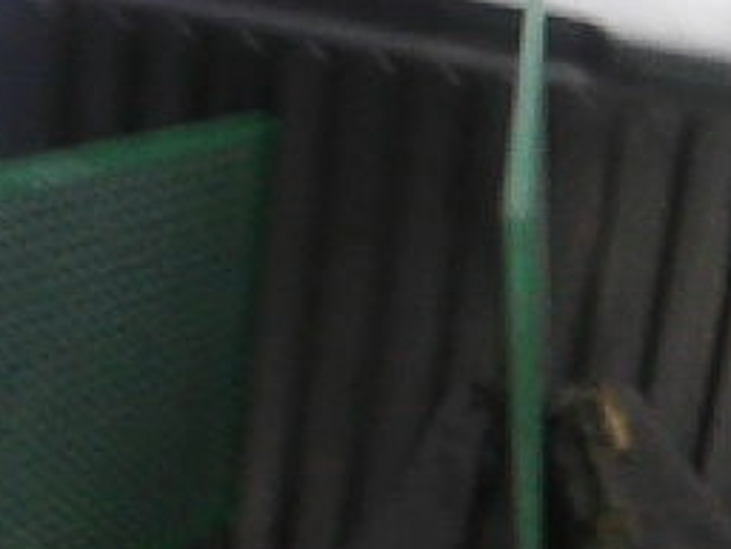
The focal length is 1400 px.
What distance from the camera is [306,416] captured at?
0.682ft

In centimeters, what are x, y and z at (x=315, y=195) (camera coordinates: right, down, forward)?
(-0.7, -1.1, 20.0)

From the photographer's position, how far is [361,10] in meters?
0.223

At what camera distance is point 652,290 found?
0.191 meters

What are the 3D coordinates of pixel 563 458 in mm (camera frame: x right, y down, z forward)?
(16, 14, 110)

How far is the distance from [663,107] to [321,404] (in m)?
0.065

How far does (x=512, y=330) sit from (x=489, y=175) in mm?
82

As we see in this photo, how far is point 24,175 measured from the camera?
0.524ft

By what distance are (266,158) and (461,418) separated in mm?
86

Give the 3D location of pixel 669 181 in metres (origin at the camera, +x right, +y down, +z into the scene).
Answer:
(0.042, -0.013, 0.188)

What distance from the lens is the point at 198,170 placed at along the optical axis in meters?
0.182

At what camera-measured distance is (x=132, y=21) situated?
0.202 m

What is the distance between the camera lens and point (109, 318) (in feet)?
0.576

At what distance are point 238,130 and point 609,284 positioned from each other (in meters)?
0.055

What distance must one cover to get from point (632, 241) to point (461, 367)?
0.031m

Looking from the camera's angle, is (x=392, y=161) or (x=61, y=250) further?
(x=392, y=161)

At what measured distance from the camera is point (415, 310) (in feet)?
0.656

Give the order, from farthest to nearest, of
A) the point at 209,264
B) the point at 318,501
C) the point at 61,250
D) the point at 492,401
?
1. the point at 318,501
2. the point at 209,264
3. the point at 61,250
4. the point at 492,401

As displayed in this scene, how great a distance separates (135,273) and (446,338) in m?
0.046

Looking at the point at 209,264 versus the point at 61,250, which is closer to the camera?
the point at 61,250

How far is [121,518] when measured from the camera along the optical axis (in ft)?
0.621

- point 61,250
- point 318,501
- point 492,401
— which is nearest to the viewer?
point 492,401

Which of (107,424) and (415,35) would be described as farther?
(415,35)
